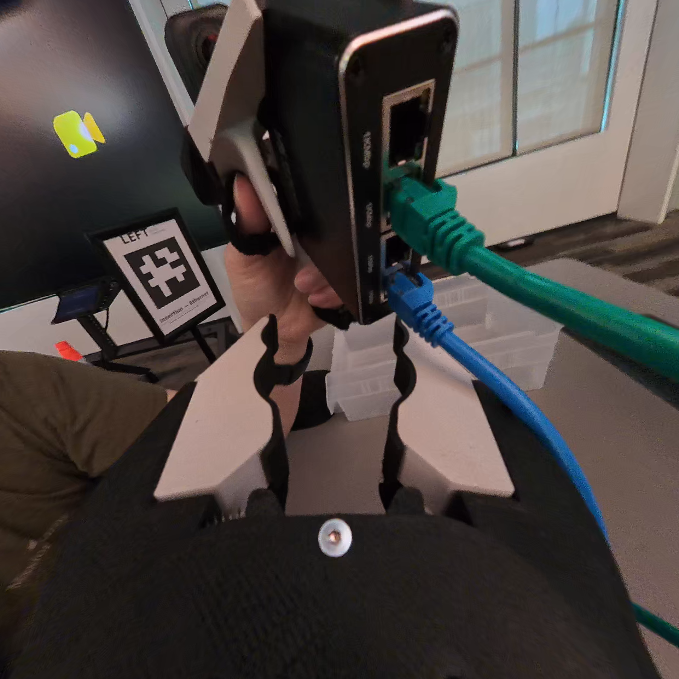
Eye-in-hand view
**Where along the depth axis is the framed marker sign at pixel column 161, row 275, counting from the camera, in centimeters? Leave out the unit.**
77.4

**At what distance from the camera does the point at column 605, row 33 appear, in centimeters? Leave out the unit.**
214.7

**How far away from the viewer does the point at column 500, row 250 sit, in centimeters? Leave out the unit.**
276.3

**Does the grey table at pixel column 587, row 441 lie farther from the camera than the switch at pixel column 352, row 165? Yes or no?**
Yes

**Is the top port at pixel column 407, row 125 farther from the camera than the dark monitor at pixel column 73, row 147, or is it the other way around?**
dark monitor

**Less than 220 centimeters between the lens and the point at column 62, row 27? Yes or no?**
Yes

